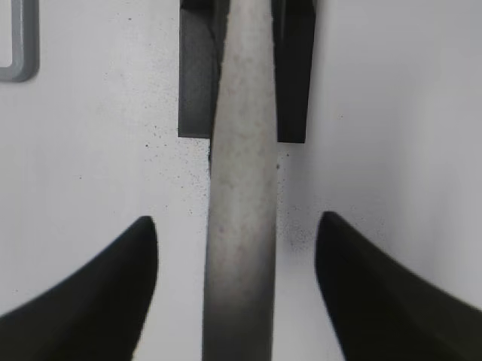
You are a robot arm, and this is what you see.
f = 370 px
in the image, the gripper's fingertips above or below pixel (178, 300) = above
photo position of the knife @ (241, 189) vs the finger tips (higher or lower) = higher
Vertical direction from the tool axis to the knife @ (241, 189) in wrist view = up
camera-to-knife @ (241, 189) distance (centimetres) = 8.8
